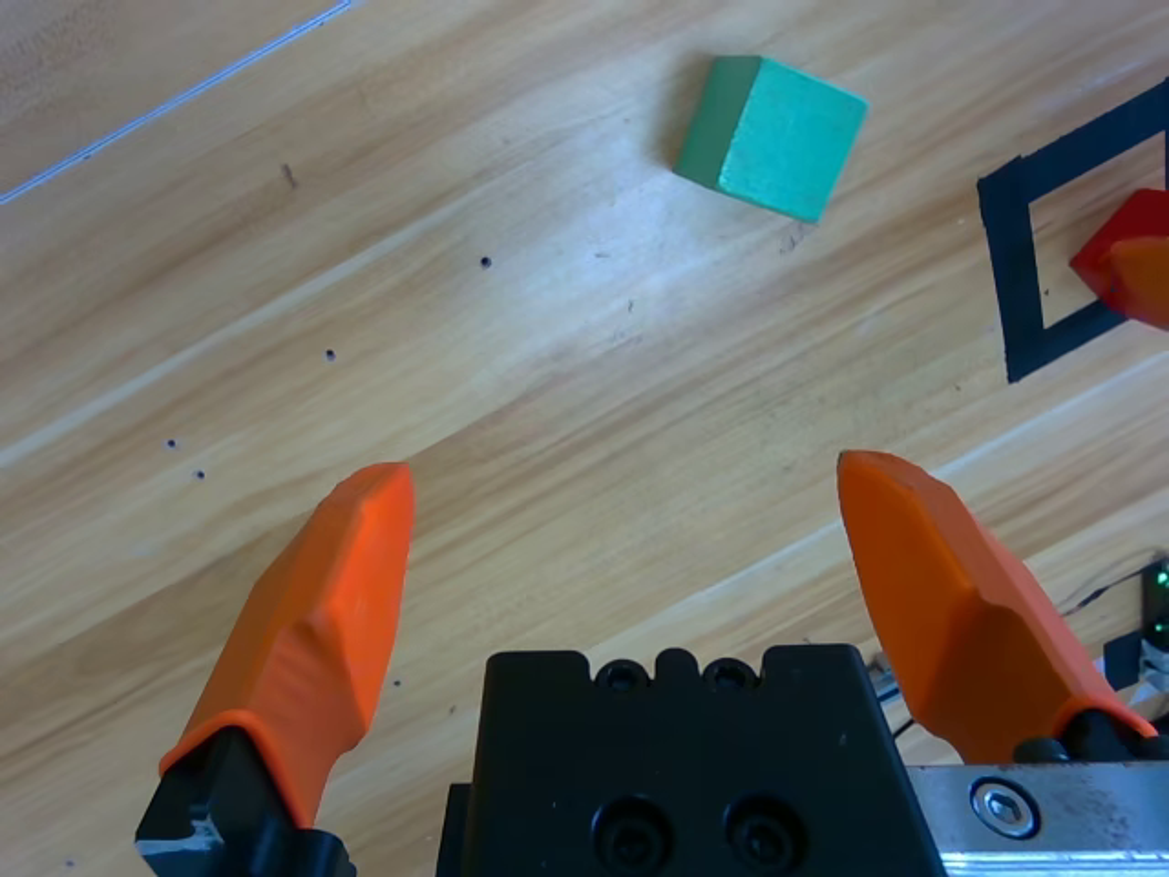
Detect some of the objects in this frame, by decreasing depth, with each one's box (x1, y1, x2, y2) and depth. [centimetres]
red block: [1070, 190, 1169, 329], 29.8 cm
black tape square: [977, 79, 1169, 384], 29.3 cm
green cube: [674, 57, 868, 223], 22.1 cm

